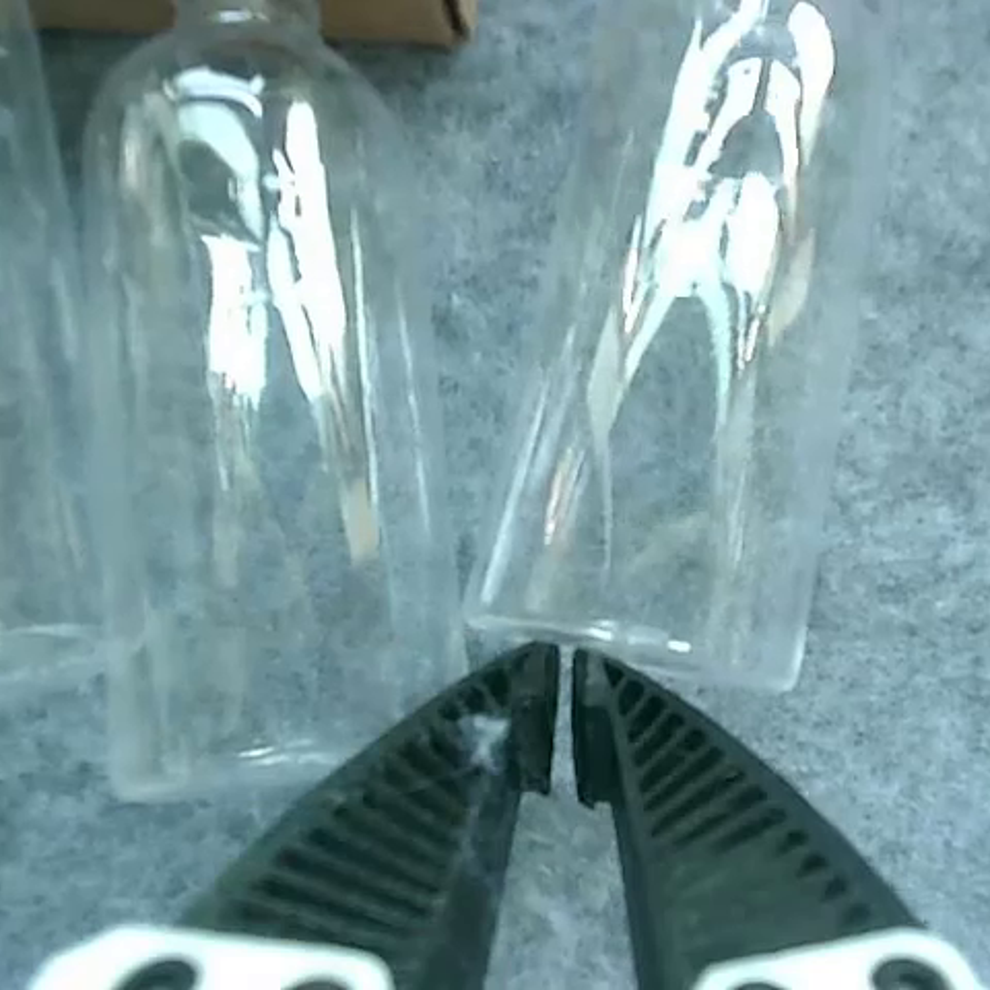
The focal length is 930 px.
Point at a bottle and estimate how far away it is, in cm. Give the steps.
Pixel: (283, 607)
Edge pixels: (96, 404), (435, 385)
Apparent span = √((435 - 96)² + (404 - 385)²) = 340 px
Real span ≈ 5.0 cm
Depth = focal length × real span / apparent span = 930 × 5.0 / 340 = 13.7 cm
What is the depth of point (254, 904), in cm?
8.0
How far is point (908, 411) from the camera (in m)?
0.142
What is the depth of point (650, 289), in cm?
14.4
